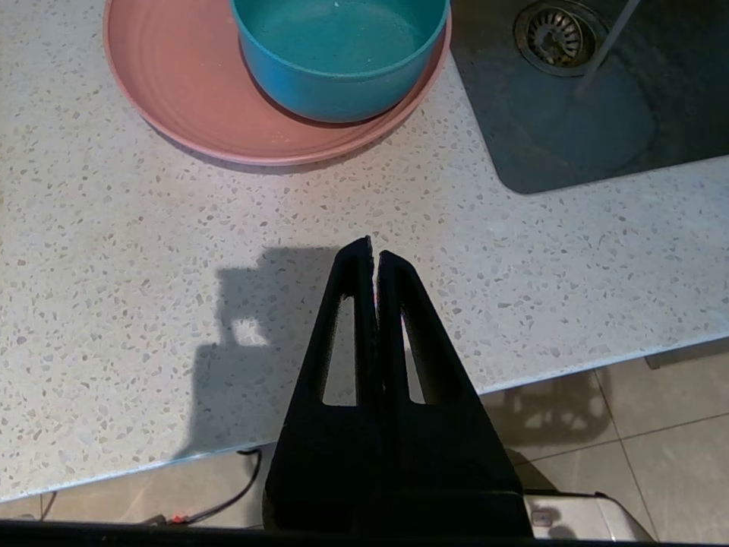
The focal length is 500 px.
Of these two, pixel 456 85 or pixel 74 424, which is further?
pixel 456 85

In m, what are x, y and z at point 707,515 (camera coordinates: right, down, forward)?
(0.689, 0.489, 1.037)

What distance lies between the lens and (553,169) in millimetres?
297

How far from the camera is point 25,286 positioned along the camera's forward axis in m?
0.250

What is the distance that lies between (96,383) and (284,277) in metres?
0.111

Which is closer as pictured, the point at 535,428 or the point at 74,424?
the point at 74,424

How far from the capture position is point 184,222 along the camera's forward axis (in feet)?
0.884

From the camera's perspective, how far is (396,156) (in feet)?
0.952

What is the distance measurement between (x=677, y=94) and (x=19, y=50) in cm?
41.2

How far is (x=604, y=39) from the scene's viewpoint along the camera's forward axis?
1.085ft

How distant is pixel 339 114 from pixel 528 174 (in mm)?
115

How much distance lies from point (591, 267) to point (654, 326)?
4.4cm

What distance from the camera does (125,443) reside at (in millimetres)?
233

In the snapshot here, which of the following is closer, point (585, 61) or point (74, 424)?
point (74, 424)

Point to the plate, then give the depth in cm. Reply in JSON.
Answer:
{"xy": [177, 84], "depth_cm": 28.5}

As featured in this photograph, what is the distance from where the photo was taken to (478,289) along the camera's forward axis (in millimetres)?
270

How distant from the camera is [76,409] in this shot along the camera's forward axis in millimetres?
235

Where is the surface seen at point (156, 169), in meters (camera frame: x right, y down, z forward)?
(-0.120, -0.061, 0.277)
